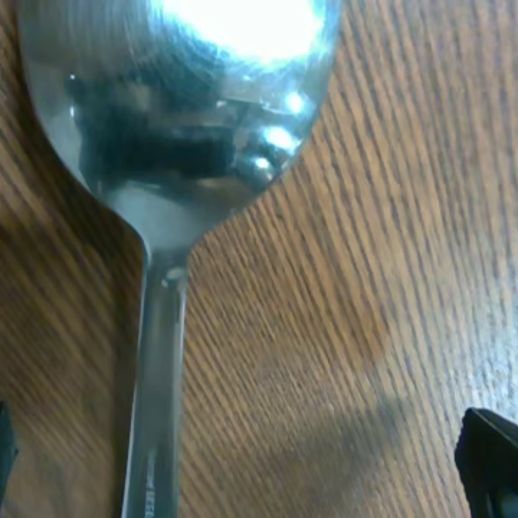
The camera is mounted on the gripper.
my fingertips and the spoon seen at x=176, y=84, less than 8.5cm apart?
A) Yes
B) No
A) Yes
